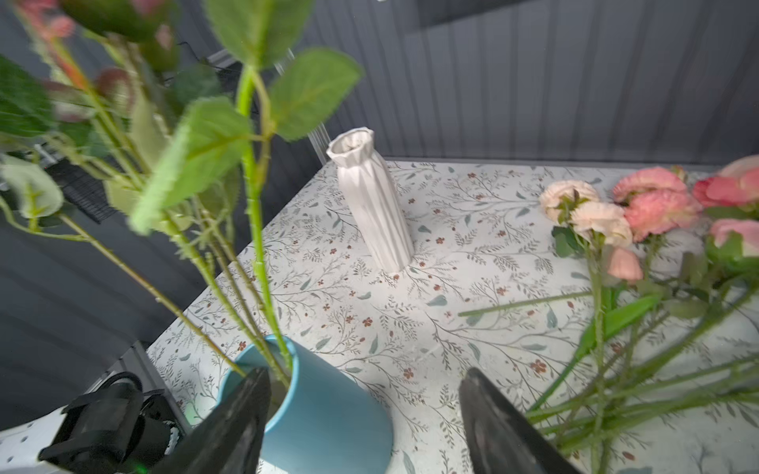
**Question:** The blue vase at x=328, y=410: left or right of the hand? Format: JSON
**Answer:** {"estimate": "left"}

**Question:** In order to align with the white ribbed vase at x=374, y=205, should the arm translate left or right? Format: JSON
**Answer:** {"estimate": "right"}

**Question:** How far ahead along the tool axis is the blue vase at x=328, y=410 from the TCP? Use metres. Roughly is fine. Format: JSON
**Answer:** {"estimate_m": 0.07}

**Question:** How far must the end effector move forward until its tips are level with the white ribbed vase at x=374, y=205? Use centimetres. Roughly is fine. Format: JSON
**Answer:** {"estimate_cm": 32}

